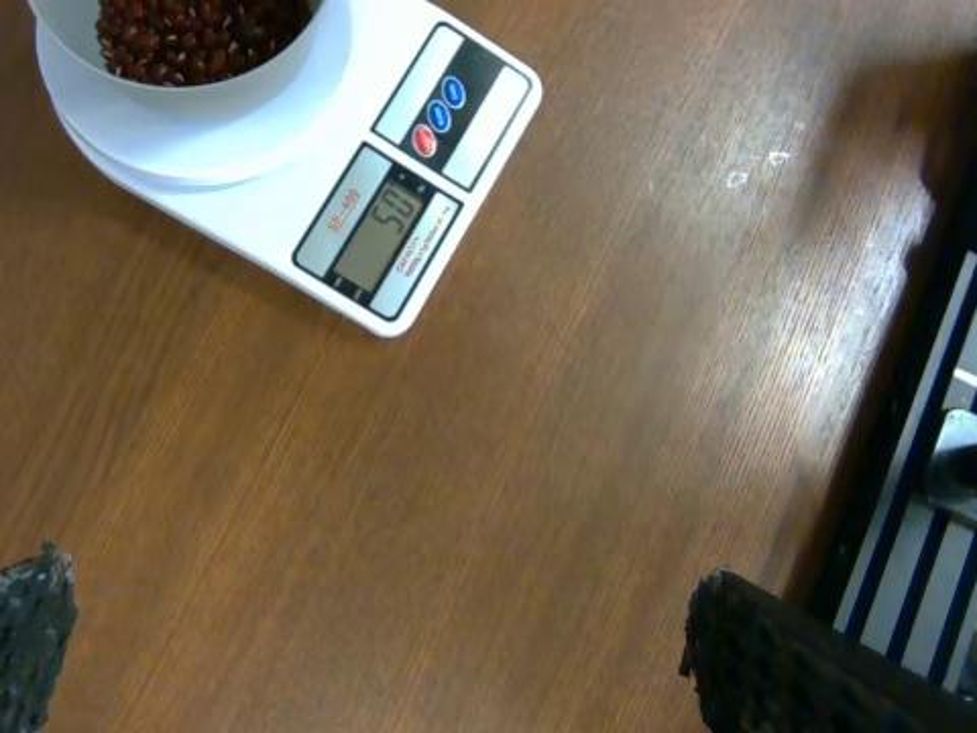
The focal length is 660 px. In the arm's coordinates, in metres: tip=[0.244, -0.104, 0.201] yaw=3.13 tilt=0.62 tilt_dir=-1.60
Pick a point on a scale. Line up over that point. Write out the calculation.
Scale: pixel (330, 170)
Going straight down, the gripper lands at: (383, 514)
Gap right in the image ≈ -0.026 m
Gap up in the image ≈ 0.157 m
Image right, in the arm's axes = (cos(yaw), sin(yaw)) = (cos(3.13), sin(3.13)) = (-1.000, 0.012)
Image up, in the arm's axes = (-sin(yaw), cos(yaw)) = (-0.012, -1.000)
Move = gap right × image right + gap up × image up = -0.026 × (-1.000, 0.012) + 0.157 × (-0.012, -1.000) = (0.024, -0.157) m
Target = tip + move = (0.244, -0.104) + (0.024, -0.157) = (0.268, -0.261) m
Length of the move = √(0.024² + (-0.157)²) = 0.159 m
Already lined up (within 0.02 m)? 0.159 ≥ 0.02, so no
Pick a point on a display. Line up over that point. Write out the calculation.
Display: pixel (383, 231)
Going straight down, the gripper lands at: (383, 514)
Gap right in the image ≈ -0.002 m
Gap up in the image ≈ 0.130 m
Image right, in the arm's axes = (cos(yaw), sin(yaw)) = (cos(3.13), sin(3.13)) = (-1.000, 0.012)
Image up, in the arm's axes = (-sin(yaw), cos(yaw)) = (-0.012, -1.000)
Move = gap right × image right + gap up × image up = -0.002 × (-1.000, 0.012) + 0.130 × (-0.012, -1.000) = (0.000, -0.130) m
Target = tip + move = (0.244, -0.104) + (0.000, -0.130) = (0.244, -0.234) m
Length of the move = √(0.000² + (-0.130)²) = 0.130 m
Already lined up (within 0.02 m)? 0.130 ≥ 0.02, so no
